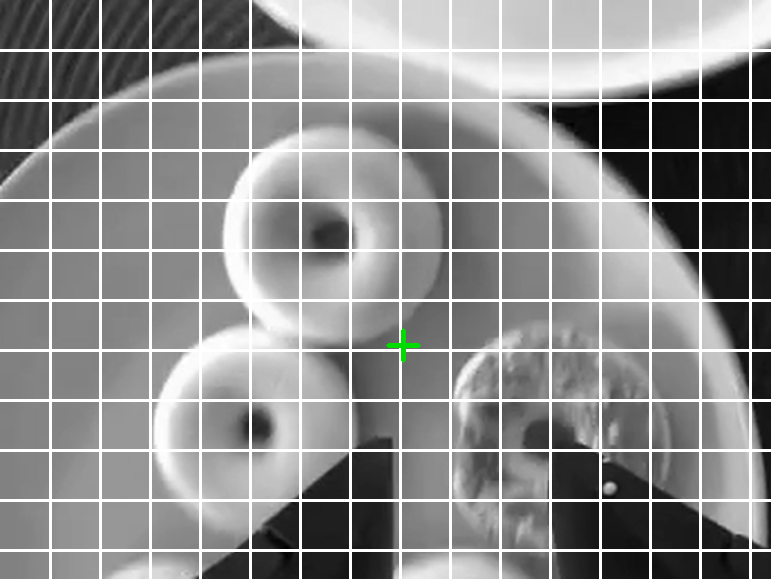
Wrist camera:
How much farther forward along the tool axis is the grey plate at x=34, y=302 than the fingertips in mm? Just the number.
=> 78
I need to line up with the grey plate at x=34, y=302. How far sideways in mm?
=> left 107
